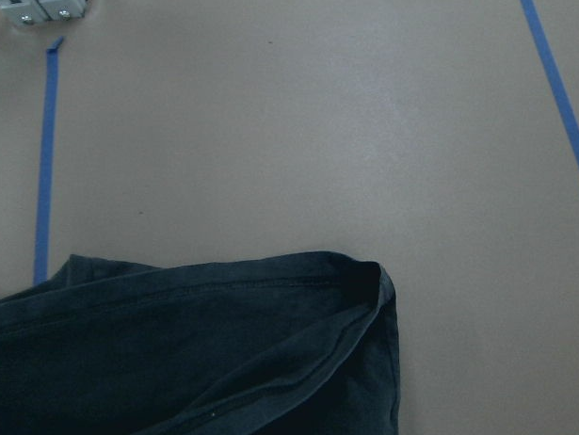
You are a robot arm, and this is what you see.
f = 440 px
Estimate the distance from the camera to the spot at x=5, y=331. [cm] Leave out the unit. 29.4
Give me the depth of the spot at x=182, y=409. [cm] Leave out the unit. 27.7
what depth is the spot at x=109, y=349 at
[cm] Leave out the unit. 29.1
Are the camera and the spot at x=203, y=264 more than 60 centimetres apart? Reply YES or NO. NO
